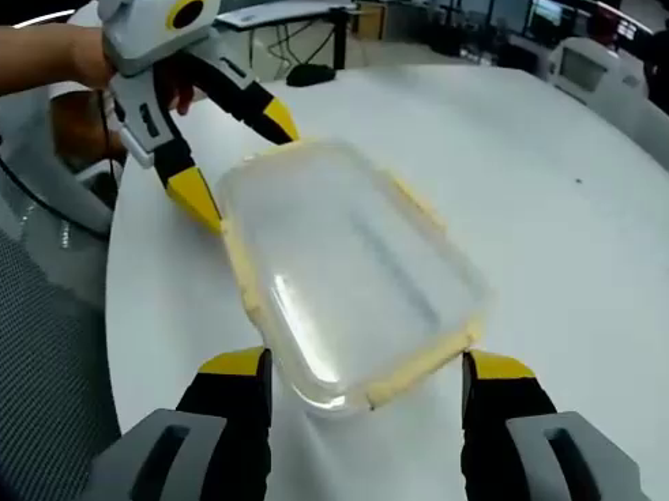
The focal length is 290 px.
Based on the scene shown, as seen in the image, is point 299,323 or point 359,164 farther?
point 359,164

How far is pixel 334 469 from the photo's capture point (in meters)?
0.135

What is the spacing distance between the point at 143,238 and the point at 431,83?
577 millimetres

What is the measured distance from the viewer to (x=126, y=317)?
19.3 cm

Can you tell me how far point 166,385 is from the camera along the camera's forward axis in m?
0.163

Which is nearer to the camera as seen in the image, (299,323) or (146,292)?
(299,323)

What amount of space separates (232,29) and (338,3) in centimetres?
23.9

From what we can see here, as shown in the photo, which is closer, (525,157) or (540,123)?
(525,157)

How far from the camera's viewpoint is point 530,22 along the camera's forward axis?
235.0cm

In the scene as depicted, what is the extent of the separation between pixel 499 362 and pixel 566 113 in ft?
2.478

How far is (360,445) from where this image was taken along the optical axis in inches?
5.65

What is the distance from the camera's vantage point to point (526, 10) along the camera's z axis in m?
2.267

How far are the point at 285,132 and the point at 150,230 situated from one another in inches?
6.82

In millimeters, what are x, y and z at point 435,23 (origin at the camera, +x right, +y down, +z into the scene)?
(1595, -3745, 3470)

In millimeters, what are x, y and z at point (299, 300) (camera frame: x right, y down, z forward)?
(-17, 24, 139)

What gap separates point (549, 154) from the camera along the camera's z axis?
342mm

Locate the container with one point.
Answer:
(344,268)

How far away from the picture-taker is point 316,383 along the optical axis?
0.357 feet
